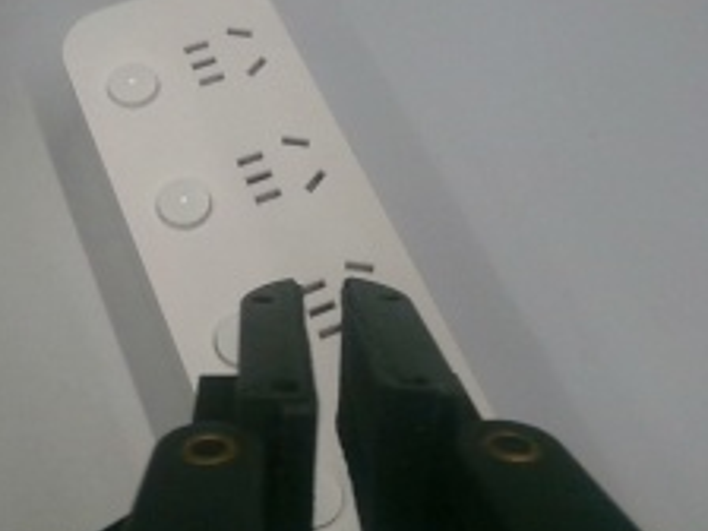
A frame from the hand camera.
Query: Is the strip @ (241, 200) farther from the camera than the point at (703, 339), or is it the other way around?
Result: the point at (703, 339)
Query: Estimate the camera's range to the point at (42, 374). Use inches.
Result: 7.5 inches
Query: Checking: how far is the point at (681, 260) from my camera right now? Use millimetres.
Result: 245 millimetres
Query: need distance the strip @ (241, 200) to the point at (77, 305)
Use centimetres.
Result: 6.2 centimetres
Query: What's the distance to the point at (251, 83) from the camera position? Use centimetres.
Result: 20.5 centimetres
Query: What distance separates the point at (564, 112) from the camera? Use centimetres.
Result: 26.2 centimetres
